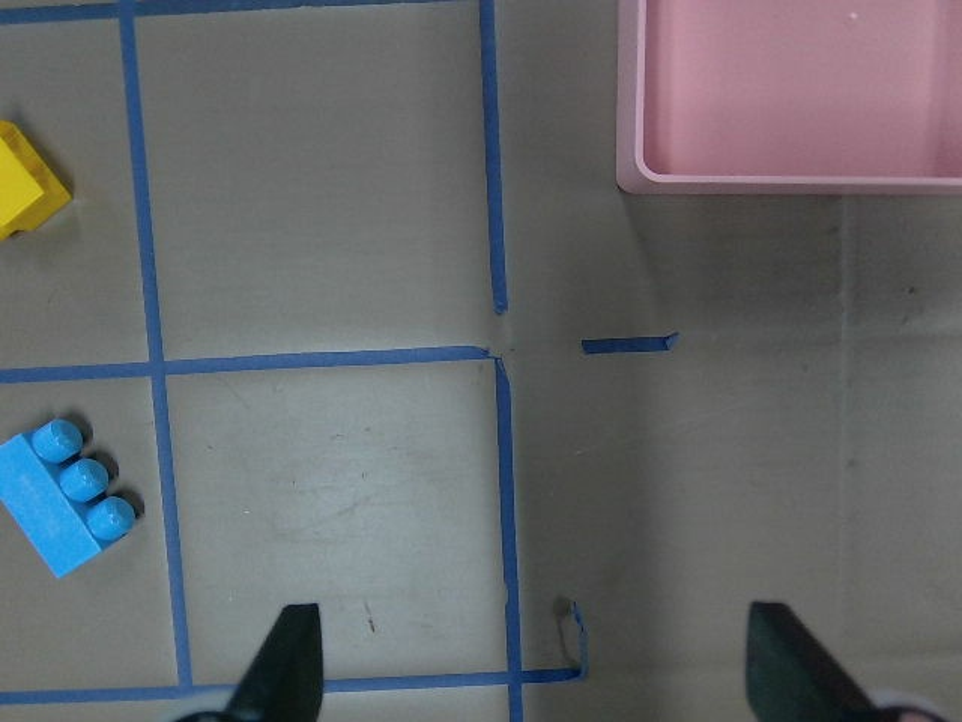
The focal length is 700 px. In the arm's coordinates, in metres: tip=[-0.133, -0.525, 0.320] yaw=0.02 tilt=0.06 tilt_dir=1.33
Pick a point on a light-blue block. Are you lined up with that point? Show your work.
Light-blue block: pixel (65, 501)
Where the gripper would land: (500, 418)
Offset right in the picture ~ -0.292 m
Offset up in the picture ~ -0.047 m
Picture right, in the arm's axes = (cos(yaw), sin(yaw)) = (cos(0.02), sin(0.02)) = (1.000, 0.020)
Picture up, in the arm's axes = (-sin(yaw), cos(yaw)) = (-0.020, 1.000)
Move = offset right * picture right + offset up * picture up = -0.292 * (1.000, 0.020) + (-0.047) * (-0.020, 1.000) = (-0.291, -0.053) m
Goal = tip + move = (-0.133, -0.525) + (-0.291, -0.053) = (-0.424, -0.578) m
Length of the move = sqrt((-0.291)**2 + (-0.053)**2) = 0.296 m
Lined up (within 0.02 m)? 0.296 >= 0.02, so no
